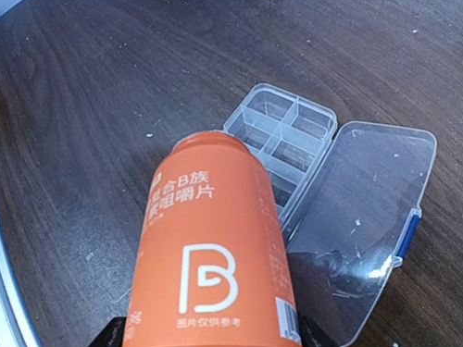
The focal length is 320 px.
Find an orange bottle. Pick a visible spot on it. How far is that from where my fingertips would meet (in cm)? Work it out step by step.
Where the fingertips would meet: pixel (212, 333), depth ≈ 9.2 cm
Orange bottle: pixel (212, 320), depth ≈ 6.5 cm
Ahead = object depth − fingertip depth = 6.5 − 9.2 = -2.7 cm
Right of the fingertips ≈ 0.0 cm
Down from the fingertips ≈ -1.9 cm
Total distance = √(ahead² + right² + down²) = √((-2.7)² + 0.0² + (-1.9)²) = 3.3 cm
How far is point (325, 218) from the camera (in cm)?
17.9
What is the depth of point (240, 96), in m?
0.240
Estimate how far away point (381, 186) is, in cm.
18.0
